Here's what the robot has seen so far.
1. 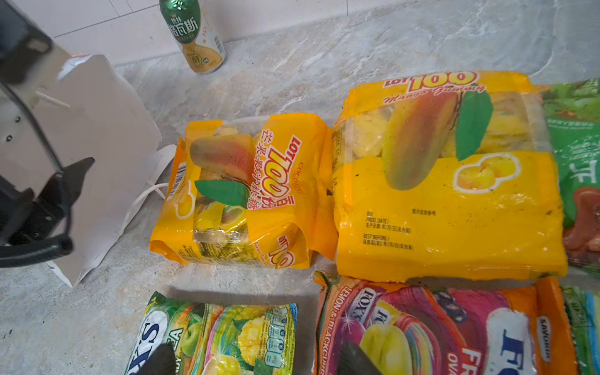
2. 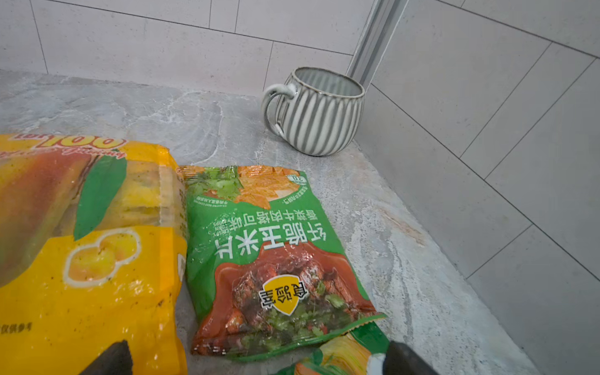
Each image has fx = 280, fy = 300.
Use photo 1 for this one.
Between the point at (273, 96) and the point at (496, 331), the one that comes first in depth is the point at (496, 331).
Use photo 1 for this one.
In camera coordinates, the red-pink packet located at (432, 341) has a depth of 6.8 inches.
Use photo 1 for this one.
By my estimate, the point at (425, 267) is 8.0 inches from the camera.
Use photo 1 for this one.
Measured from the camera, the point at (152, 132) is 13.4 inches away.
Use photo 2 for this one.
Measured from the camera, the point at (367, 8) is 17.6 inches away.
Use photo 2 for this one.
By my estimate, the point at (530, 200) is 11.7 inches from the camera.
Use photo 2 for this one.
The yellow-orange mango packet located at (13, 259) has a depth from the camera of 4.2 inches.
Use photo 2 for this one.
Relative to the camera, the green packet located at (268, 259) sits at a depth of 7.5 inches.
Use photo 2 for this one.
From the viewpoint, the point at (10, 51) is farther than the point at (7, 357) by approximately 8.4 inches.
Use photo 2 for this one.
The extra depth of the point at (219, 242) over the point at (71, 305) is 3.1 inches.
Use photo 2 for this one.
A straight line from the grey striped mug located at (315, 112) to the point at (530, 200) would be 8.4 inches long.
